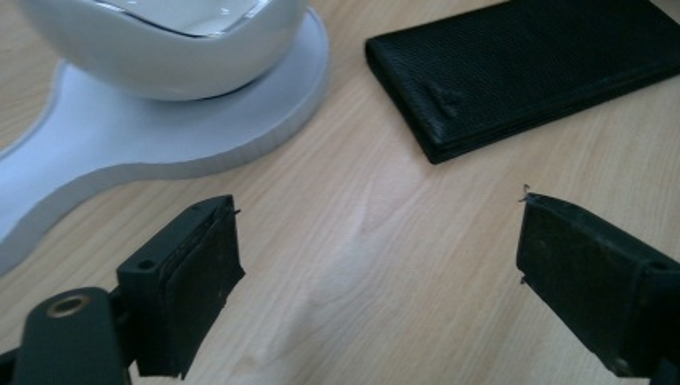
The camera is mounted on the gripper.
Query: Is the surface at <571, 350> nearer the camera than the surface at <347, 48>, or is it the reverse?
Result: the surface at <571, 350>
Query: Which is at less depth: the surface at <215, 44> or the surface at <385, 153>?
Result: the surface at <215, 44>
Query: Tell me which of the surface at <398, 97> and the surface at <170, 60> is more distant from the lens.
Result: the surface at <398, 97>
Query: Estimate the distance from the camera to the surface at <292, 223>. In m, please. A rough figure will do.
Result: approximately 0.17 m
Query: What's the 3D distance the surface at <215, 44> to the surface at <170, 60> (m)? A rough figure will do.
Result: approximately 0.02 m
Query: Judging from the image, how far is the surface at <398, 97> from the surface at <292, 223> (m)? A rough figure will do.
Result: approximately 0.10 m
